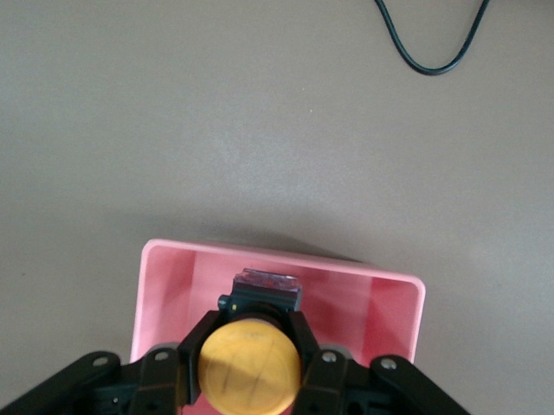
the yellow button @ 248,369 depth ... 11.3 cm.
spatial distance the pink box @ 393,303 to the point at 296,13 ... 20.6 cm.
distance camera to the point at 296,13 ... 23.5 cm.
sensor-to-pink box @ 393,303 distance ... 19.8 cm.
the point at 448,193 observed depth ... 23.3 cm.
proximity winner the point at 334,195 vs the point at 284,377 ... The point at 284,377.
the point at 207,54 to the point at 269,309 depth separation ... 9.0 cm.
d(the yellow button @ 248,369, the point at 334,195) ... 14.7 cm.
